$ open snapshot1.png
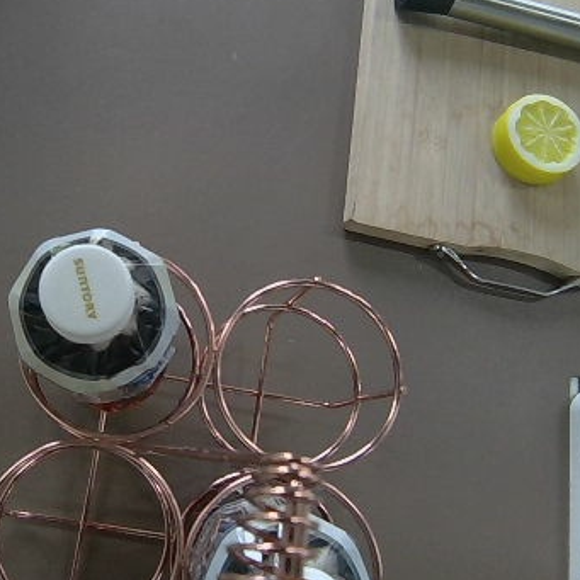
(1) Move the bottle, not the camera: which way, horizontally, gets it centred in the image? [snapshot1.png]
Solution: right
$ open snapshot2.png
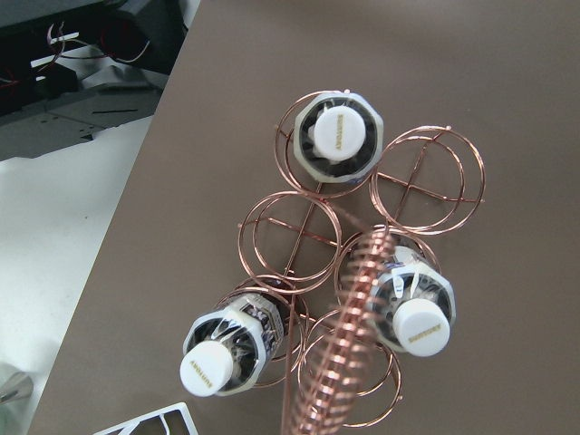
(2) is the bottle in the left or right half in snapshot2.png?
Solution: right
